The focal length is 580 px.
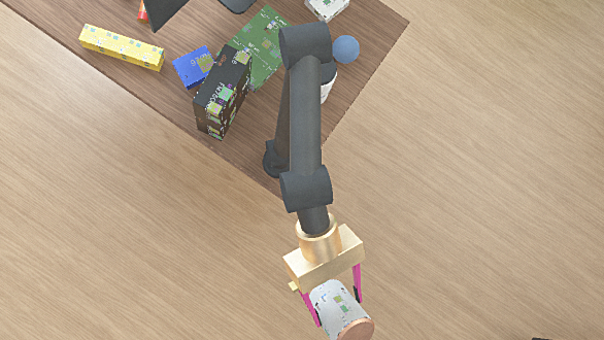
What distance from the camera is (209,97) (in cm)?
117.5

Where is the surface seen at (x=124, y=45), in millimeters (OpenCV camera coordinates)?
(-409, -286, 1341)

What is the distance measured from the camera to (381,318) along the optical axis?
1.931 meters

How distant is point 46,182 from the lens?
1.900 metres

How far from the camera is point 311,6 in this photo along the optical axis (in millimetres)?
1440

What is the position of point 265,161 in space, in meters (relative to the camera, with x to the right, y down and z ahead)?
(-0.084, -0.020, 1.327)

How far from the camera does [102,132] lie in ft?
6.421

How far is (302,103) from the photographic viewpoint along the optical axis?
792 millimetres

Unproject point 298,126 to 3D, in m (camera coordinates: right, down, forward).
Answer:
(-0.005, -0.060, 0.794)

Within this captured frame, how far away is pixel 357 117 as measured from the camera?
2075mm

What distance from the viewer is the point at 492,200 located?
2.068 meters

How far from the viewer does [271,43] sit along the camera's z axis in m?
1.396
